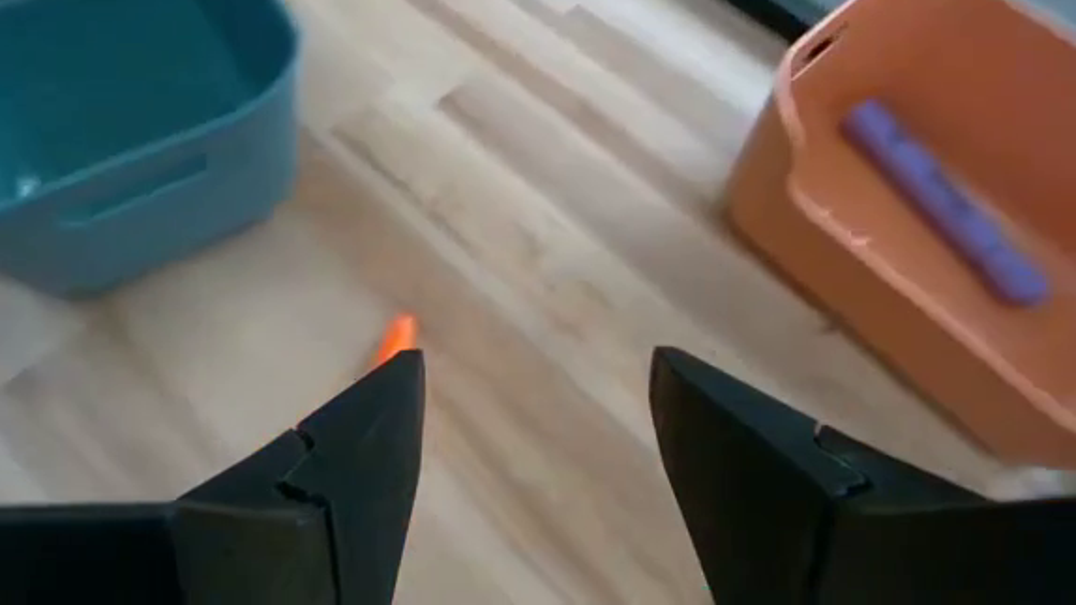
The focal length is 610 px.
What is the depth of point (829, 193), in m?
0.302
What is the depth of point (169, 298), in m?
0.247
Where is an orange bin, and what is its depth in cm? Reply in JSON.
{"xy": [932, 45], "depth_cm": 28.6}
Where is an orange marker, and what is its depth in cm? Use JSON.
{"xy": [407, 334], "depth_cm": 24.8}
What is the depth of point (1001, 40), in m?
0.270
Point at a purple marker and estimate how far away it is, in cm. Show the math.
Location: (902, 158)
Endpoints: (855, 109), (1037, 302)
Span in pixels = √((1037 - 855)² + (302 - 109)²) = 265 px
Physical span ≈ 12.0 cm
Depth = focal length · physical span / span in pixels = 610 · 12.0 / 265 = 27.6 cm
